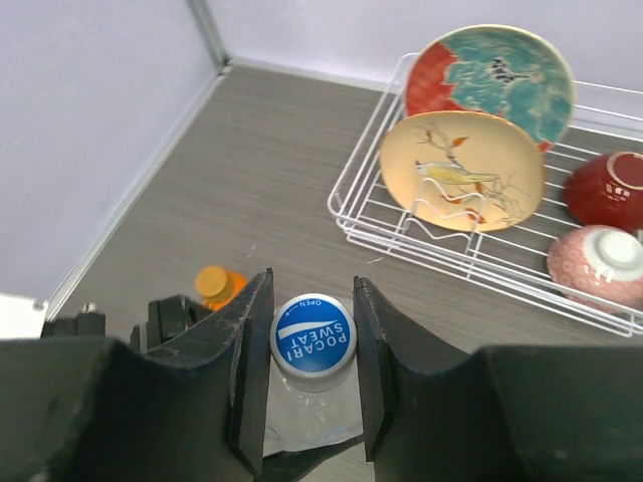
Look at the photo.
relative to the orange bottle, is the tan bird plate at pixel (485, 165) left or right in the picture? Right.
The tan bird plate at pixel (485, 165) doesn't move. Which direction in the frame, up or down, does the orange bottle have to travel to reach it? Up.
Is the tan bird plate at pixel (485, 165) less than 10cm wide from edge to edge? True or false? False.
